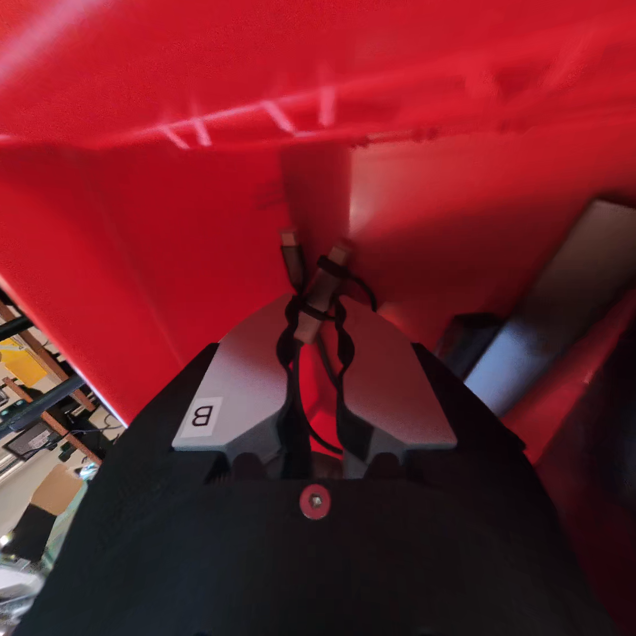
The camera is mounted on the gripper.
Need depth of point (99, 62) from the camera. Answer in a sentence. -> Point (99, 62) lies at roughly 1.4 in from the camera.
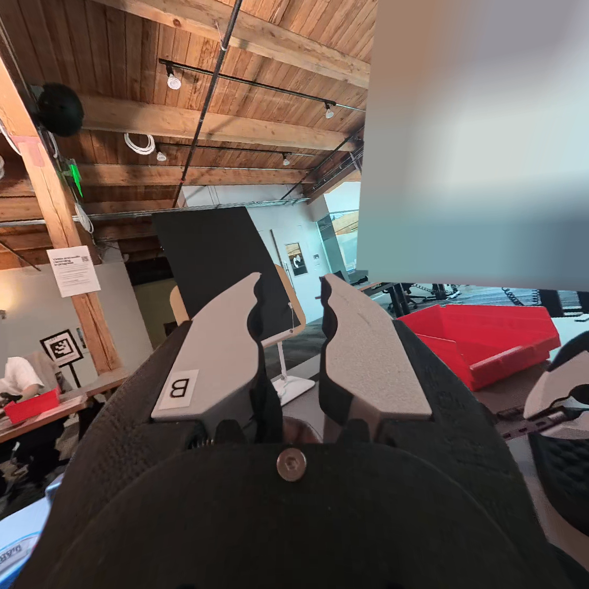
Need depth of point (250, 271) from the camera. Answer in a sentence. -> Point (250, 271) lies at roughly 28.8 in from the camera.
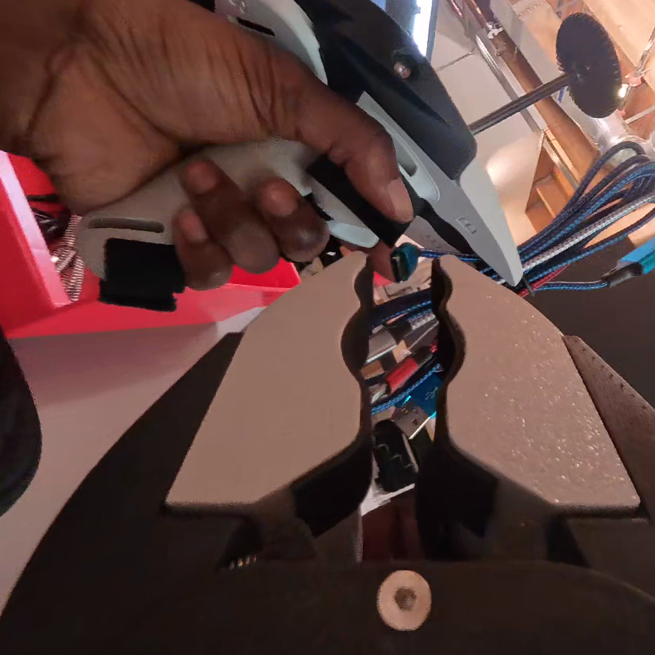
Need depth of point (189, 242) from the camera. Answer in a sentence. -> Point (189, 242) lies at roughly 5.8 in from the camera.
